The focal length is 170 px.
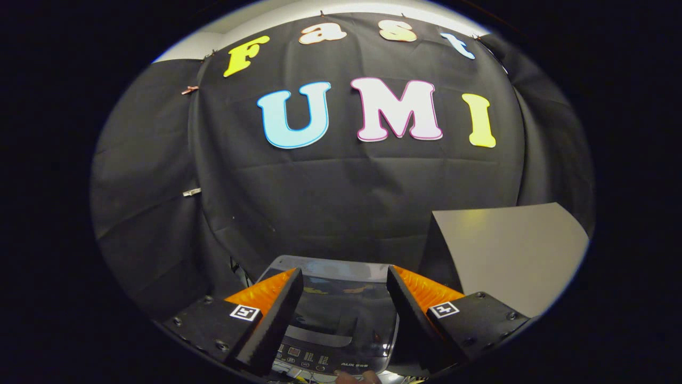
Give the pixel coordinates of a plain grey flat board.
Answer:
(511, 250)

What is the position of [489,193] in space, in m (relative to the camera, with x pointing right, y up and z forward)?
(0.714, 0.034, 0.646)

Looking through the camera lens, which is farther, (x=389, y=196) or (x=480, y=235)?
(x=389, y=196)

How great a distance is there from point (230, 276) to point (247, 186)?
2.499 feet

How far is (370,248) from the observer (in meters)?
0.823

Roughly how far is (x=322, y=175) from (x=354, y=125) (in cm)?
26.6

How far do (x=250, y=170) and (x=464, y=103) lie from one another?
1053 mm

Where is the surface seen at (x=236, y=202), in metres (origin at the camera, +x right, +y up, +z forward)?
(-0.569, -0.022, 0.790)

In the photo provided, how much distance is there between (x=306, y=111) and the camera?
61.2 cm

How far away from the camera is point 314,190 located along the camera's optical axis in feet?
2.413

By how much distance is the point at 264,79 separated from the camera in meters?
0.549

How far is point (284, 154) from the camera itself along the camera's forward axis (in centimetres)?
68.6

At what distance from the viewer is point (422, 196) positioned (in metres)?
0.704

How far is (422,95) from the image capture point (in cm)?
54.7

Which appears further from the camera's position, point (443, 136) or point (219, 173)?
point (219, 173)

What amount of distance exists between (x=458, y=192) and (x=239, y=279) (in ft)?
4.763

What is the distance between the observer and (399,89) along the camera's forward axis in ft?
1.800

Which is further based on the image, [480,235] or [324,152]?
[324,152]
